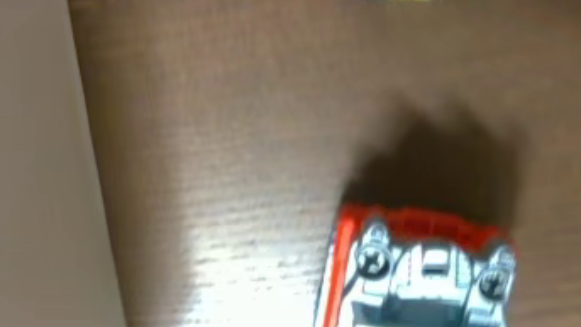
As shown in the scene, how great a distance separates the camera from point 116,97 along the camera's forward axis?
0.772ft

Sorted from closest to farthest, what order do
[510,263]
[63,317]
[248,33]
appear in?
[510,263]
[63,317]
[248,33]

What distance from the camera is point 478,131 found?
8.48 inches

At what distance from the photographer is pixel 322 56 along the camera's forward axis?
8.68 inches

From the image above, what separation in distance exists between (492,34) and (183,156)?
13.3 centimetres

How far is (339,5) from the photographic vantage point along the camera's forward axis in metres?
0.216

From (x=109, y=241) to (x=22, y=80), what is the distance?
0.079 meters

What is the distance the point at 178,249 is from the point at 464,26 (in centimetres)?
15.0

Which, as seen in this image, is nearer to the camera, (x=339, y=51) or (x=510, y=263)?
(x=510, y=263)

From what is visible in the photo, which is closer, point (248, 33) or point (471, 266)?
point (471, 266)

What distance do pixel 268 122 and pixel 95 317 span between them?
0.104 metres

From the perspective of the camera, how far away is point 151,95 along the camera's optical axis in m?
0.233

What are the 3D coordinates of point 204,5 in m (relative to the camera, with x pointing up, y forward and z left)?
(0.061, 0.224, 0.033)

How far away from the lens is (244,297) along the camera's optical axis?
0.790 feet

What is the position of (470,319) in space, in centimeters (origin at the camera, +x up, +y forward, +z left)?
(-5.1, 17.0, -5.8)

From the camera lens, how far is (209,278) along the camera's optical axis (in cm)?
24.2

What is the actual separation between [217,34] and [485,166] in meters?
0.119

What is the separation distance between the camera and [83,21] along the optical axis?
0.233 meters

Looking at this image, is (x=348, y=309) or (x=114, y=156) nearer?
(x=348, y=309)

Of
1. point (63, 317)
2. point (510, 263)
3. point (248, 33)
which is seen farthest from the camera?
point (248, 33)

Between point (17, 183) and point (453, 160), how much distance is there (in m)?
0.157

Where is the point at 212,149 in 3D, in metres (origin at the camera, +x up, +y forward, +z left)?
(0.005, 0.233, 0.031)

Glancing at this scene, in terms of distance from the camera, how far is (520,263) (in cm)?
22.1
